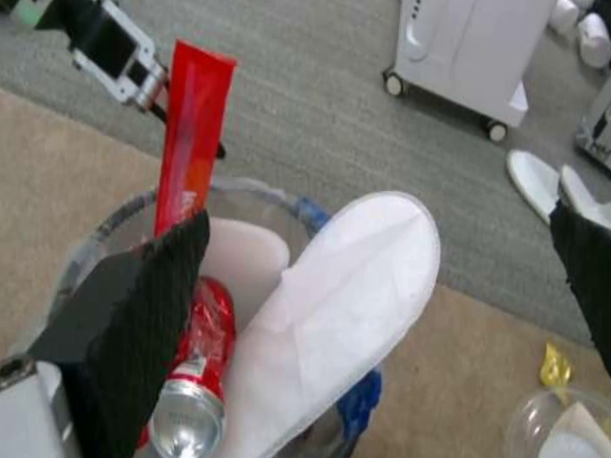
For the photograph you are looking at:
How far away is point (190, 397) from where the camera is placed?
0.934 ft

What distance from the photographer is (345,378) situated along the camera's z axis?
0.984 feet

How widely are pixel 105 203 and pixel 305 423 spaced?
526 mm

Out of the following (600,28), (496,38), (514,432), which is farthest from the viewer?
(600,28)

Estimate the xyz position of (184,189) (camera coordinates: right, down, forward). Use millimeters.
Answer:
(-86, -21, 314)

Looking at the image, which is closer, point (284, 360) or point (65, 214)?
point (284, 360)

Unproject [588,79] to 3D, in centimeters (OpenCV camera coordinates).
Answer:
(102.1, -40.5, 141.8)

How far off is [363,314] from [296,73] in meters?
0.780

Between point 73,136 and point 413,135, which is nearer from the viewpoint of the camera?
point 73,136

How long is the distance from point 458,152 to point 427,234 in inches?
28.55

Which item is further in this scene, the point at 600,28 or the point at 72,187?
the point at 600,28

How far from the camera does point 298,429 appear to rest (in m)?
0.295

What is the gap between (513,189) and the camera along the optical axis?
0.956 meters

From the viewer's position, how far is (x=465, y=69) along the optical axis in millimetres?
963

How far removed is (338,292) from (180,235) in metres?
0.228

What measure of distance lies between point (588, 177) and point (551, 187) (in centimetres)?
23.0

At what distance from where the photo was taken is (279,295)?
34.7cm

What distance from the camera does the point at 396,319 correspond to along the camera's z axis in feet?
1.011

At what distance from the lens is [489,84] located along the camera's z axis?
96.6cm

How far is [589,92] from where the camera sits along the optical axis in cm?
136.6

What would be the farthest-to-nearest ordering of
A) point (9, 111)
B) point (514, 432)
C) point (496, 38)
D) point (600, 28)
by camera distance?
point (600, 28)
point (496, 38)
point (9, 111)
point (514, 432)

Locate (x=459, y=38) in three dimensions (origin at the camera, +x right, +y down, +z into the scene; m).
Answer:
(0.353, -0.328, 0.931)

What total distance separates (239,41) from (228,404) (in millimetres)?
853
